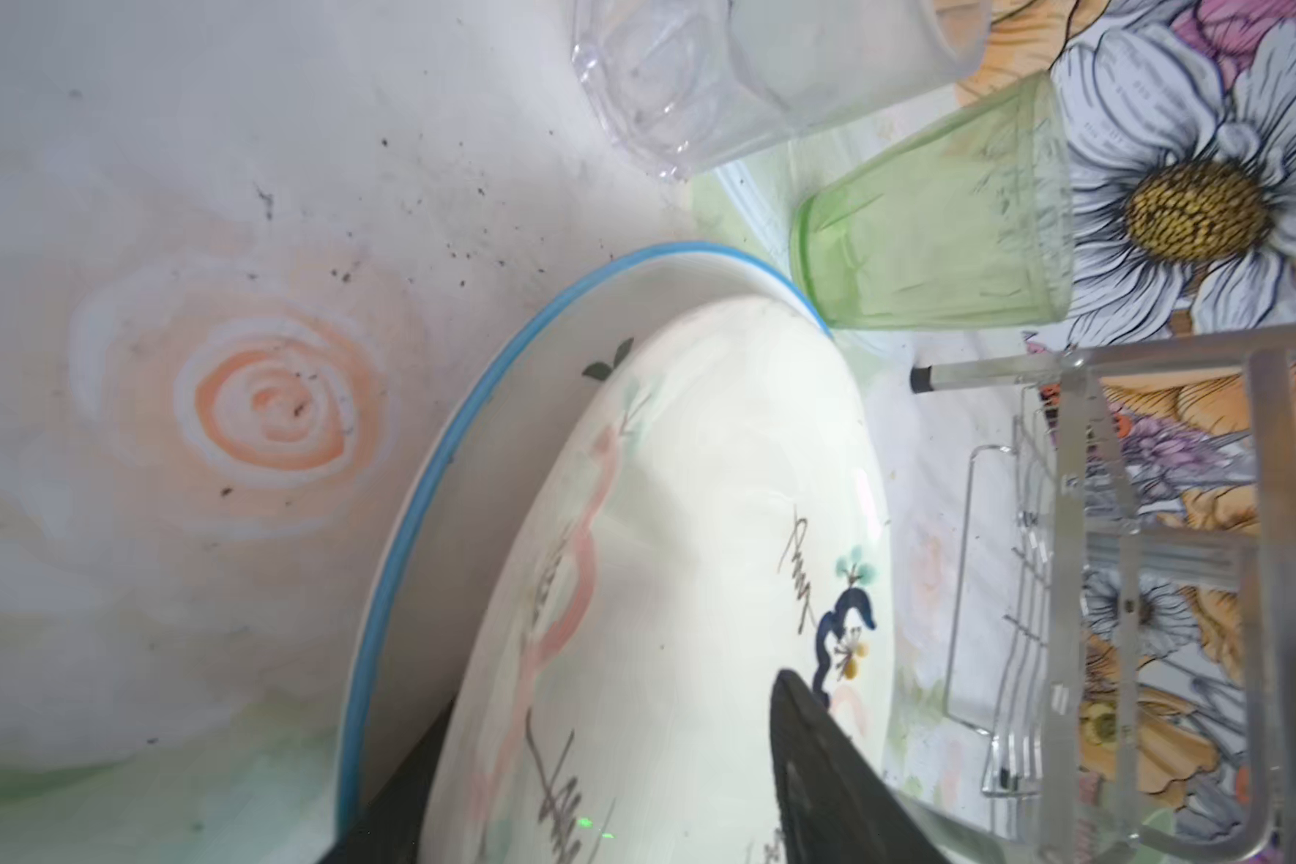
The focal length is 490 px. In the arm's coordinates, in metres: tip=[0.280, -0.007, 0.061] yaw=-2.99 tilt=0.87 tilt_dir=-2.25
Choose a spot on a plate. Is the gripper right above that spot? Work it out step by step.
Plate: pixel (698, 559)
Where the gripper would land: (503, 638)
Offset right in the picture: about 0.047 m
Offset up in the picture: about 0.017 m
Picture right, in the arm's axes = (cos(yaw), sin(yaw)) = (cos(-2.99), sin(-2.99)) = (-0.989, -0.151)
Picture up, in the arm's axes = (-sin(yaw), cos(yaw)) = (0.151, -0.989)
Move = offset right * picture right + offset up * picture up = 0.047 * (-0.989, -0.151) + 0.017 * (0.151, -0.989) = (-0.044, -0.024) m
Target = tip + move = (0.280, -0.007) + (-0.044, -0.024) = (0.236, -0.031) m
Length of the move = sqrt((-0.044)^2 + (-0.024)^2) = 0.050 m
Lined up (within 0.02 m)? 0.050 >= 0.02, so no
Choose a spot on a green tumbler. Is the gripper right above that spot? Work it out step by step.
Green tumbler: pixel (932, 242)
Where the gripper would land: (503, 638)
Offset right in the picture: about 0.132 m
Offset up in the picture: about 0.118 m
Picture right, in the arm's axes = (cos(yaw), sin(yaw)) = (cos(-2.99), sin(-2.99)) = (-0.989, -0.151)
Picture up, in the arm's axes = (-sin(yaw), cos(yaw)) = (0.151, -0.989)
Move = offset right * picture right + offset up * picture up = 0.132 * (-0.989, -0.151) + 0.118 * (0.151, -0.989) = (-0.113, -0.137) m
Target = tip + move = (0.280, -0.007) + (-0.113, -0.137) = (0.167, -0.144) m
Length of the move = sqrt((-0.113)^2 + (-0.137)^2) = 0.178 m
Lined up (within 0.02 m)? 0.178 >= 0.02, so no
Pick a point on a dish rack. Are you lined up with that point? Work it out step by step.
Dish rack: pixel (1044, 813)
Where the gripper would land: (503, 638)
Offset right in the picture: about 0.214 m
Offset up in the picture: about -0.096 m
Picture right, in the arm's axes = (cos(yaw), sin(yaw)) = (cos(-2.99), sin(-2.99)) = (-0.989, -0.151)
Picture up, in the arm's axes = (-sin(yaw), cos(yaw)) = (0.151, -0.989)
Move = offset right * picture right + offset up * picture up = 0.214 * (-0.989, -0.151) + (-0.096) * (0.151, -0.989) = (-0.226, 0.063) m
Target = tip + move = (0.280, -0.007) + (-0.226, 0.063) = (0.054, 0.056) m
Length of the move = sqrt((-0.226)^2 + 0.063^2) = 0.235 m
Lined up (within 0.02 m)? 0.235 >= 0.02, so no
